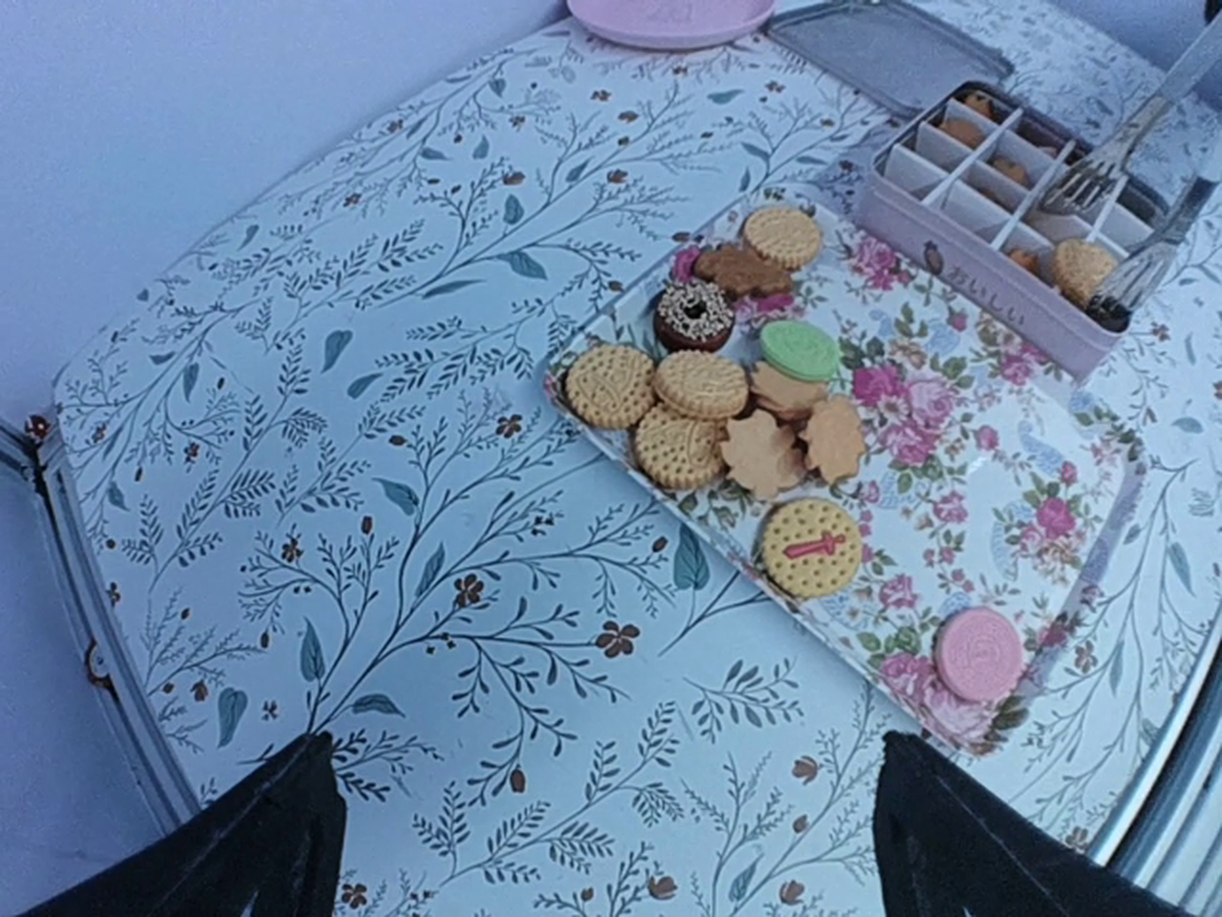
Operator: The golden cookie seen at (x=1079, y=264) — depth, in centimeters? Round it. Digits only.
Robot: 28
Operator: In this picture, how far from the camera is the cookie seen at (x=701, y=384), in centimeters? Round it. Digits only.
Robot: 31
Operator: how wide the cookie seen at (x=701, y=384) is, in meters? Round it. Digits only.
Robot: 0.05
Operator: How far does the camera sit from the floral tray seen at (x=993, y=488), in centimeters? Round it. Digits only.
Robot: 30
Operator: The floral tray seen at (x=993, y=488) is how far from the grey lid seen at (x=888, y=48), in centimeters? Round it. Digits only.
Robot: 44
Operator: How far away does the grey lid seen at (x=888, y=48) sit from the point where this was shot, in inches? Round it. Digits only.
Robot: 19
